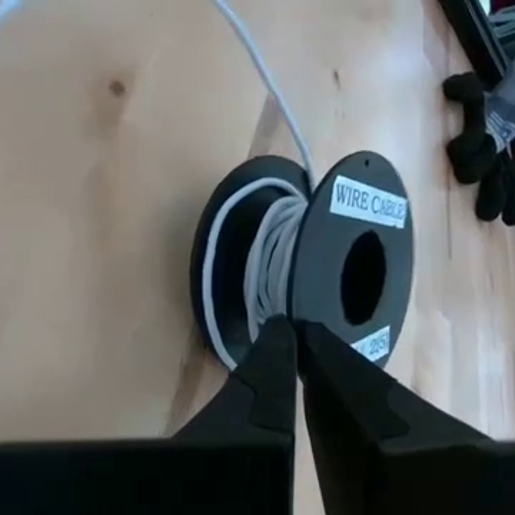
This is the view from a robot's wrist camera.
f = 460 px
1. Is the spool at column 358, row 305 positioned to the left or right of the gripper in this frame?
right
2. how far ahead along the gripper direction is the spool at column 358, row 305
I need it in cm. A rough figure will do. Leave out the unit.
2
